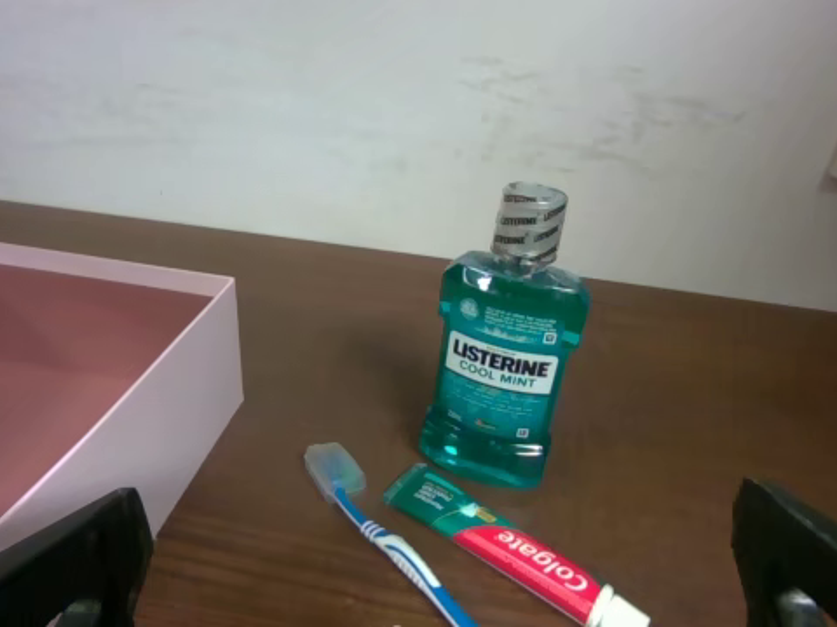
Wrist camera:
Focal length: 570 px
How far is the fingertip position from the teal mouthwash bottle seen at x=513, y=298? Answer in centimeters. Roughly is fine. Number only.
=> 19
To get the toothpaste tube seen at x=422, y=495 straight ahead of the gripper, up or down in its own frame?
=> down
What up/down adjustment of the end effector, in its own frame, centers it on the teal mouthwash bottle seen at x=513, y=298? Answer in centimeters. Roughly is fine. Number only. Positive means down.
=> 4
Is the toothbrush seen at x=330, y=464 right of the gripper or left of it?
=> left
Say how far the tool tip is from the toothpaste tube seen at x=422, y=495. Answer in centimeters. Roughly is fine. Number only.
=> 23
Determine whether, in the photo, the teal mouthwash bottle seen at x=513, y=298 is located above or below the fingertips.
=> above
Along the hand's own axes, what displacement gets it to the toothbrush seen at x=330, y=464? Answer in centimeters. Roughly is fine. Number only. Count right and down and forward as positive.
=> (-5, 15, 19)
